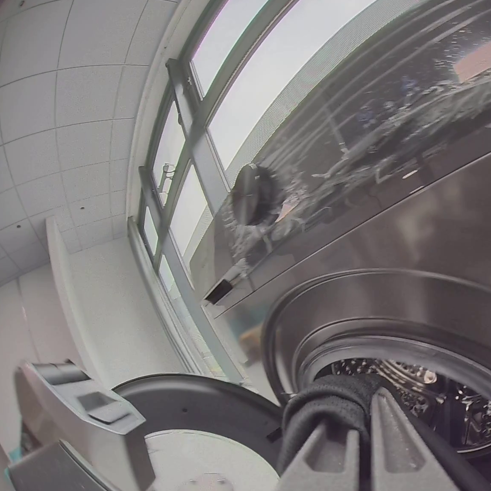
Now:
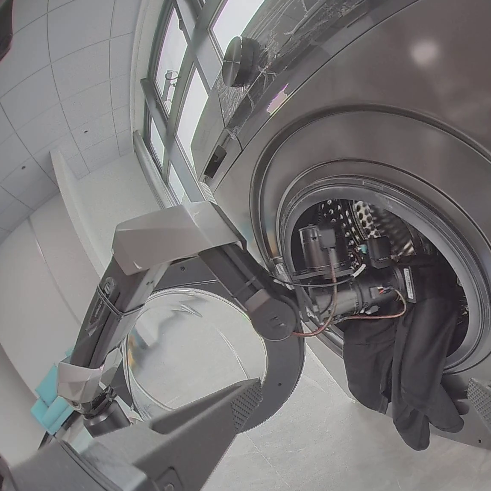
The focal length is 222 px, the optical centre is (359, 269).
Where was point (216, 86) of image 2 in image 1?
[221, 211]
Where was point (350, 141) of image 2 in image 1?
[389, 302]
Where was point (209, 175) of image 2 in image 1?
[211, 301]
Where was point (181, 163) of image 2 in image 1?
[174, 257]
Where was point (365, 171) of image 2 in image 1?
[406, 331]
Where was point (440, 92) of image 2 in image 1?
out of view
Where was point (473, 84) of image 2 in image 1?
out of view
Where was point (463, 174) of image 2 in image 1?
out of view
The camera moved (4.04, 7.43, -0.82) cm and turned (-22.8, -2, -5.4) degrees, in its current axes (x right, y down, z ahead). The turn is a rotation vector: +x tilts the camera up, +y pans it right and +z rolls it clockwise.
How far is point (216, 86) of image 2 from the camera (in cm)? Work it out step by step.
Same point in image 1: (221, 211)
Lens distortion: too large to triangulate
Estimated depth ≈ 22.4 cm
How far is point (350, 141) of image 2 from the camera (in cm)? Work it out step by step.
Same point in image 1: (389, 302)
Lens distortion: too large to triangulate
Estimated depth ≈ 18.6 cm
